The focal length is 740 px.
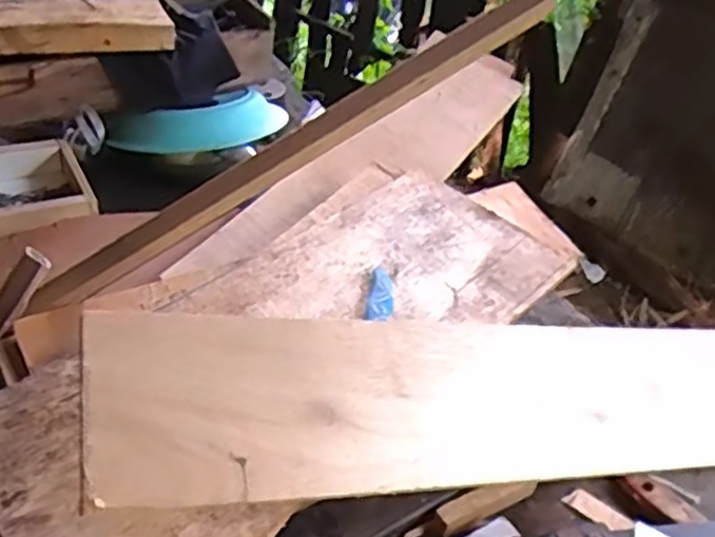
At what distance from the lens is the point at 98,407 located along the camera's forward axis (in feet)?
1.466

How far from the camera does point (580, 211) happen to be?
2.606 meters

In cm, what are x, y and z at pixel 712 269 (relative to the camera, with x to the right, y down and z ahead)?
(110.4, 0.1, 238.9)

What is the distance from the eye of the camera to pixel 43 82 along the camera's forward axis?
78.4 centimetres

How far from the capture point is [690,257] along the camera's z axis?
243.1cm

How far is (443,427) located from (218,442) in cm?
17.5

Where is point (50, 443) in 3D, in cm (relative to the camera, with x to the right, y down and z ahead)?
(-20.7, 11.8, 49.1)

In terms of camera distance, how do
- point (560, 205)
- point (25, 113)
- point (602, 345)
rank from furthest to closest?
point (560, 205)
point (25, 113)
point (602, 345)

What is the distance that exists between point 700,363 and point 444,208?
0.285m

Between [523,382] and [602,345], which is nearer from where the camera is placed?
[523,382]

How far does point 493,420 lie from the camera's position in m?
0.584

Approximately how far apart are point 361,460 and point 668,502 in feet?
0.969

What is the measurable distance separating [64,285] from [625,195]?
2231mm

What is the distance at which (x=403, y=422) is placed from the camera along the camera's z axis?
54.5 centimetres

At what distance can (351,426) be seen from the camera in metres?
0.525

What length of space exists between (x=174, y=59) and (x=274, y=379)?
18.60 inches

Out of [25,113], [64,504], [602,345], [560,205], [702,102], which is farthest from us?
[560,205]

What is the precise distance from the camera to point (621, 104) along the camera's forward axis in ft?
8.146

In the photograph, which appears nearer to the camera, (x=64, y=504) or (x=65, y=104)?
(x=64, y=504)

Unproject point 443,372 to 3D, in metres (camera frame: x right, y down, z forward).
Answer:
(0.066, 0.081, 0.586)

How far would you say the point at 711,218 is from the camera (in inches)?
93.73

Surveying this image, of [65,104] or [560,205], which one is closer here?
[65,104]

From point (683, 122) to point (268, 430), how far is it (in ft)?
7.448
